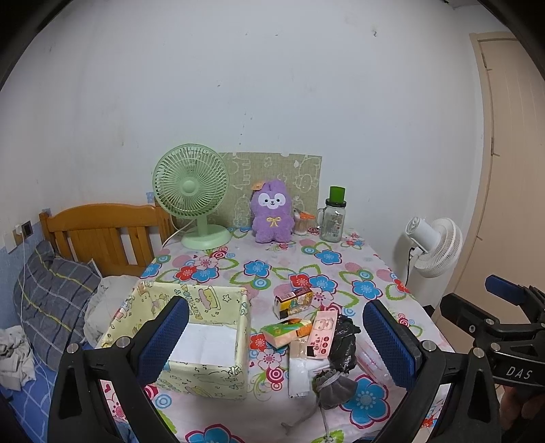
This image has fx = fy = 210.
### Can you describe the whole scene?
A table with a bright floral cover stands against a pale wall, holding an open patterned box, a green fan, a purple plush toy, a clear jar and some small packages. A bed with a wooden headboard is on the left, and a white fan and a beige door are on the right. Black gripper parts show at the lower left and right.

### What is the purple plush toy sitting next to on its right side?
It is next to a clear jar with a green lid, with a small peach-coloured item in between.

### Estimate the distance between the camera and the tissue pack at pixel column 286, row 332.
Depth: 31.1cm.

### The pink packet at pixel column 322, row 339 and the green fan at pixel column 190, row 191: distance?
The distance is about 46.0cm.

### Measure the straight-line distance from the yellow fabric box at pixel column 204, row 371 to the tissue pack at pixel column 286, row 332.
Estimated: 15.6cm.

### From the camera's point of view, which is nearer: the black bag at pixel column 344, row 344 or the point at column 121, row 266?
Going with the black bag at pixel column 344, row 344.

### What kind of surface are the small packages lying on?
They are lying on a table covered with a colourful flower pattern.

